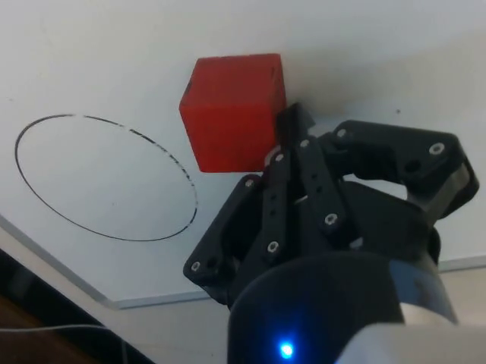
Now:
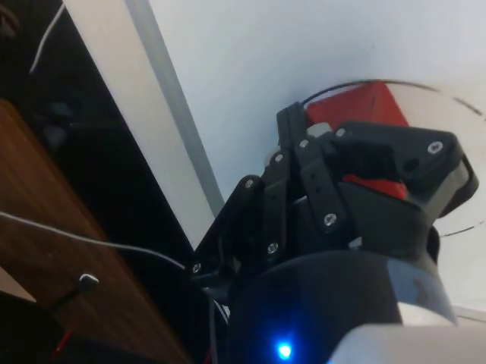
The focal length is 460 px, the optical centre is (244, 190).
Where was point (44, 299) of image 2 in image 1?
out of view
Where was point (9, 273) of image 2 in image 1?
out of view
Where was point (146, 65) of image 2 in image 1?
out of view
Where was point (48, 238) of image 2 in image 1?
[1, 339]
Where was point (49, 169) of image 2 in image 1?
out of view
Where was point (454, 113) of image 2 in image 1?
[97, 127]
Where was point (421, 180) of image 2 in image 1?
moved
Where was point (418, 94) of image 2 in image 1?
[67, 122]
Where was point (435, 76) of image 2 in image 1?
[62, 106]
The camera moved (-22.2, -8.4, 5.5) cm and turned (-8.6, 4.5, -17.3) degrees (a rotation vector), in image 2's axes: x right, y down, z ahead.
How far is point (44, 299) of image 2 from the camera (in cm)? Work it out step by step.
Match in image 1: out of view, so can't triangulate
Depth by eye ≈ 105.3 cm
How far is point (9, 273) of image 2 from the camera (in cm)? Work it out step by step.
Match in image 1: out of view, so can't triangulate
Depth by eye ≈ 98.1 cm
